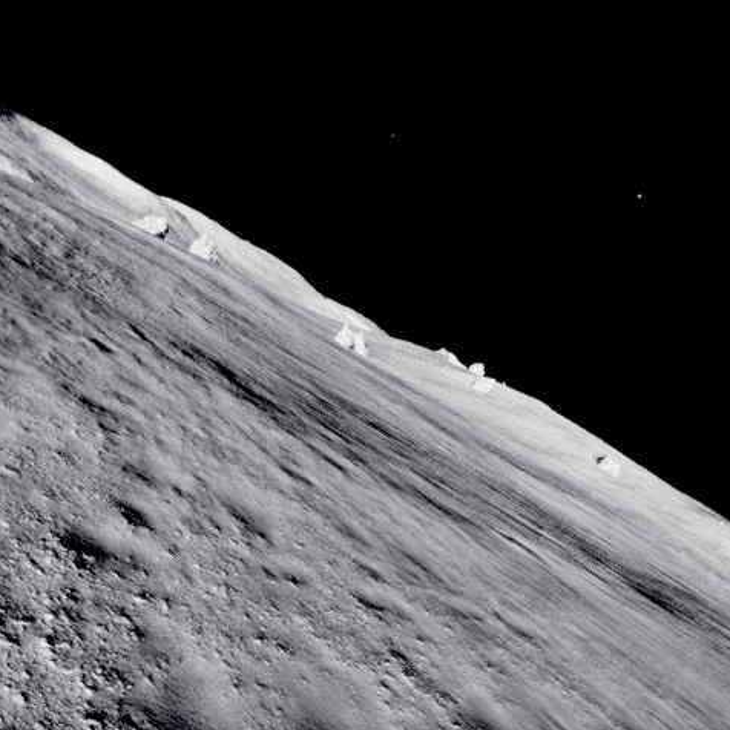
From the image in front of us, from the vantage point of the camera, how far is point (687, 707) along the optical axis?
10.4 meters

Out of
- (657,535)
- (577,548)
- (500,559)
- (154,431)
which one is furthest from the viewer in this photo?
(657,535)

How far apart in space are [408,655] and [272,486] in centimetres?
419

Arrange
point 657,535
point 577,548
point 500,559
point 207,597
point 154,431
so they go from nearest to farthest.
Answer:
point 207,597
point 154,431
point 500,559
point 577,548
point 657,535

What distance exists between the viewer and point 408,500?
1420 centimetres

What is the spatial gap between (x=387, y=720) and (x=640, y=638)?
1232 centimetres

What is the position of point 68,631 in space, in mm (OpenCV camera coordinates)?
(-2500, 2261, 4013)

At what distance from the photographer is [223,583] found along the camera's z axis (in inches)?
227

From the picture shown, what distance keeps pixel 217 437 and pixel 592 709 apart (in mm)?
8524

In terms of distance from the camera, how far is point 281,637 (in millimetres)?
5405

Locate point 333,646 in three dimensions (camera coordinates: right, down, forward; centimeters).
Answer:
(-38, 344, 576)

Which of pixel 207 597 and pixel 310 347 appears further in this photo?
pixel 310 347

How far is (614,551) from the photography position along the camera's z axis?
29.3m

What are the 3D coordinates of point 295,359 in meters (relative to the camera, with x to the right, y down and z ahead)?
(-4.61, -0.18, 32.57)

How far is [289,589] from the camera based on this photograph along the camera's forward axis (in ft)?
21.0

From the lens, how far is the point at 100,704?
356 centimetres

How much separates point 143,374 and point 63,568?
25.1ft

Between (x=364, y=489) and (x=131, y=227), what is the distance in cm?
6195

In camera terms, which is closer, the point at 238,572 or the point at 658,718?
the point at 238,572

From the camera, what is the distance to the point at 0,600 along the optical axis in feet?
13.0

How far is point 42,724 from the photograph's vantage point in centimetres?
321

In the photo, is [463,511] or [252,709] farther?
[463,511]

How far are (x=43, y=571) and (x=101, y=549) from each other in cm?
73
